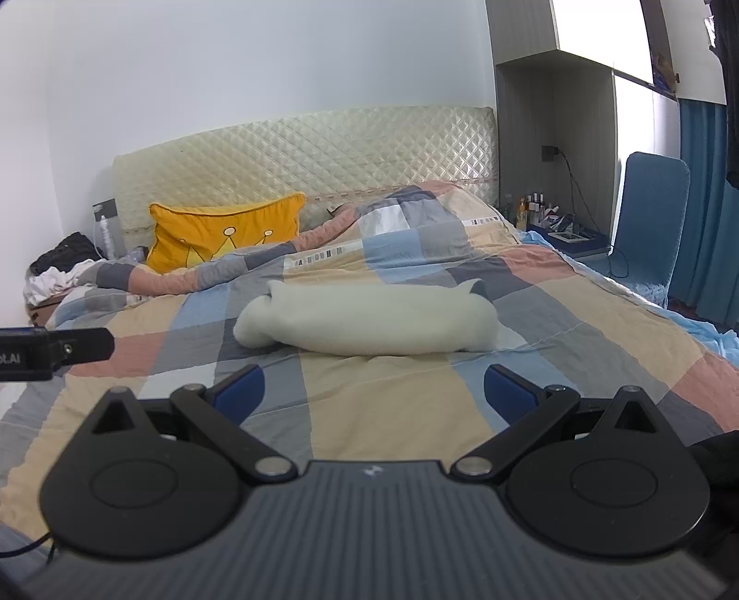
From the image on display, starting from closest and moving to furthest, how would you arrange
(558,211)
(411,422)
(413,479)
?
(413,479), (411,422), (558,211)

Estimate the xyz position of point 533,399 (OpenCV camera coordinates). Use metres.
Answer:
(0.045, 0.034, 0.089)

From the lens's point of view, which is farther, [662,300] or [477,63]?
[477,63]

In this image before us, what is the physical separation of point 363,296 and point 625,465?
601 millimetres

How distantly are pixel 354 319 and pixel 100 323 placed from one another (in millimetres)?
783

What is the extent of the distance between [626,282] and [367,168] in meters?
1.166

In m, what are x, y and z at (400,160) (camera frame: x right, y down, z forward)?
(0.094, -0.535, 1.407)

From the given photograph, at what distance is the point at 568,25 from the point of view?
901 millimetres

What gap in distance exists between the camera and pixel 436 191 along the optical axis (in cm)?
125.9

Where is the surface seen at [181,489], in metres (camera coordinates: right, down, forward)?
(-0.033, 0.035, 0.043)

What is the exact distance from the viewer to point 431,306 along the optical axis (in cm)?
58.9

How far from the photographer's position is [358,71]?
1.325 meters

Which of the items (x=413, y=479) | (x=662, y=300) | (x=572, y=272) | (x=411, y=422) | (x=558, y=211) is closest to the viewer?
(x=413, y=479)

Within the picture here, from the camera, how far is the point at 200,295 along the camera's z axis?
0.912 meters

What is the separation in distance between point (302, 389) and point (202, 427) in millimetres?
474

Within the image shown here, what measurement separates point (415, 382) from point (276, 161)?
1.141 metres

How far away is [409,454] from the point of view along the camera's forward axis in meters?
0.379

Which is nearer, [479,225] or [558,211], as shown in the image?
[479,225]

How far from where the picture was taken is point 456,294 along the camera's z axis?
0.600 metres

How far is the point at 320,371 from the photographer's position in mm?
547

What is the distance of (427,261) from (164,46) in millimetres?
1548

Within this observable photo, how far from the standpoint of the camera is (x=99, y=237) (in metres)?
1.261

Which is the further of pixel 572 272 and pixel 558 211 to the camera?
pixel 558 211
